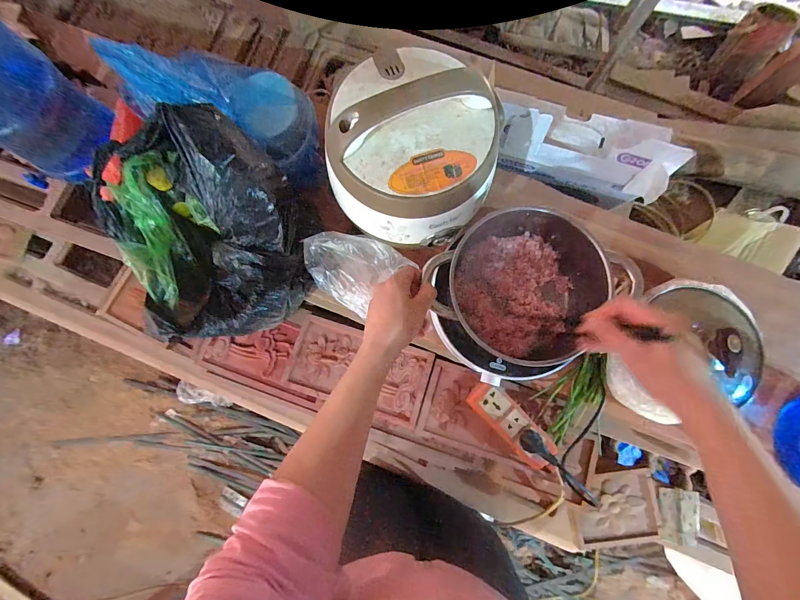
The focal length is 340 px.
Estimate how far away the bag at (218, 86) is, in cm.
55.0
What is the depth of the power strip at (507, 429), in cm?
57.1
